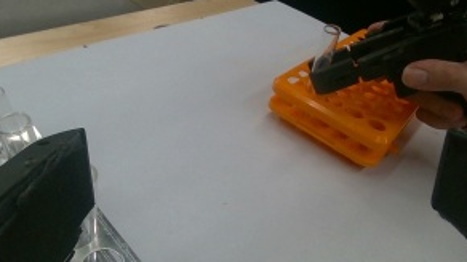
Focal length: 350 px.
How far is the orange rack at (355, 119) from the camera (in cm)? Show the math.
Physical size ≈ 12.2 cm
Opposite edges: (288, 72), (396, 137)
Size in the image = sqrt((396 - 288)^2 + (137 - 72)^2) = 126 px
Depth = focal length * physical size / size in the image = 350 * 12.2 / 126 = 33.9 cm
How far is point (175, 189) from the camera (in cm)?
28.4
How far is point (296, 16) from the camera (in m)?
0.625
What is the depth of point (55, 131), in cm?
31.2
